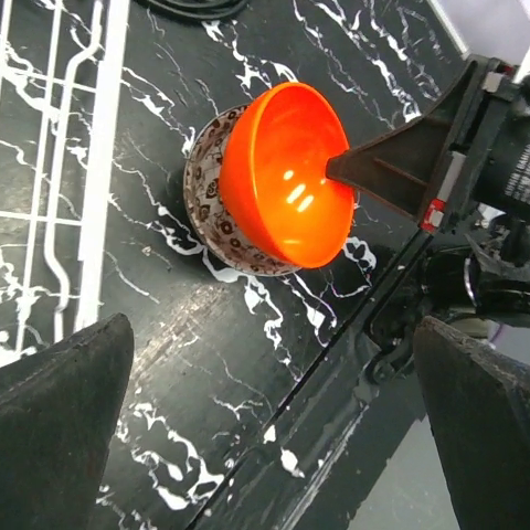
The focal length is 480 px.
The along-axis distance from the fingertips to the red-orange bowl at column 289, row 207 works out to 17 centimeters.
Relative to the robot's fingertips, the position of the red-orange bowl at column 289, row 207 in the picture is higher.
